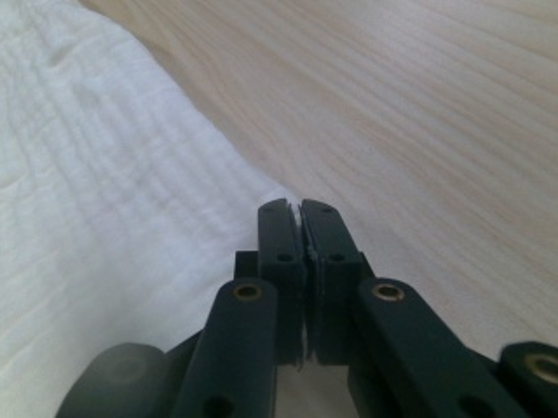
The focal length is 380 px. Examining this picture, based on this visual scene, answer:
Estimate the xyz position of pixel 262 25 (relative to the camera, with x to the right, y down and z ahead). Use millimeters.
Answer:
(-8, -84, 172)

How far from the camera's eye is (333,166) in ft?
0.418

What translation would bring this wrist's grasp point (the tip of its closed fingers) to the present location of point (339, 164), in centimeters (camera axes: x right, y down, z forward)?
(1.7, -2.3, 1.5)

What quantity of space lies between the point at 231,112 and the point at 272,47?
3.9 cm

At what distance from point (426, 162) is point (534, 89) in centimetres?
4.8

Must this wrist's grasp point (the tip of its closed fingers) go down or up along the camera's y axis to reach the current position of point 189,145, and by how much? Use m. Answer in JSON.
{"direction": "up", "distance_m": 0.032}

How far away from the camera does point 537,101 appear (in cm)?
13.0

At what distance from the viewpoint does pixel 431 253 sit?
0.356 feet

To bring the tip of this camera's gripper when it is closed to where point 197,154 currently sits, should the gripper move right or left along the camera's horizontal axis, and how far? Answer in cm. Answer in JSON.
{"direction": "left", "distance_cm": 3.3}

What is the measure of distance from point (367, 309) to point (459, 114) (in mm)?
95

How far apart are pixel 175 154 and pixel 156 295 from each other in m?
0.061

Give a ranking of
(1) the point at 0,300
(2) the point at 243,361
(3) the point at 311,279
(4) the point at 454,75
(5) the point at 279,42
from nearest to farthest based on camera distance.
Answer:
(2) the point at 243,361, (3) the point at 311,279, (1) the point at 0,300, (4) the point at 454,75, (5) the point at 279,42

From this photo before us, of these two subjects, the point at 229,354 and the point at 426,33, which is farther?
the point at 426,33

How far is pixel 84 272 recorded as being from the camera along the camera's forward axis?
4.54 inches

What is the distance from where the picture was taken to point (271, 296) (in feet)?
0.217

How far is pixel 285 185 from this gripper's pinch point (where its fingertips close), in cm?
2.1

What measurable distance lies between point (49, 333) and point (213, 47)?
0.432ft

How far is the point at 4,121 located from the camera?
15.6 cm

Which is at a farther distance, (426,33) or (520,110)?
(426,33)

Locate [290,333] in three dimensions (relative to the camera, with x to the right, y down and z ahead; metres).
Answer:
(0.002, 0.025, 0.076)

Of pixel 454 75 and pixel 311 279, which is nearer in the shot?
pixel 311 279

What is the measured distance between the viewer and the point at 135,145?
0.139 metres

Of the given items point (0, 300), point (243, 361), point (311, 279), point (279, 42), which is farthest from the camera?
point (279, 42)

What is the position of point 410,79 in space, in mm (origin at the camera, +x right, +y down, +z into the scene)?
(49, -48, 142)

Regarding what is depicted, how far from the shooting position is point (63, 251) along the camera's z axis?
0.120 metres

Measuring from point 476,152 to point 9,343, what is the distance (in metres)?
0.154

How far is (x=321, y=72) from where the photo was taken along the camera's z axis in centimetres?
15.1
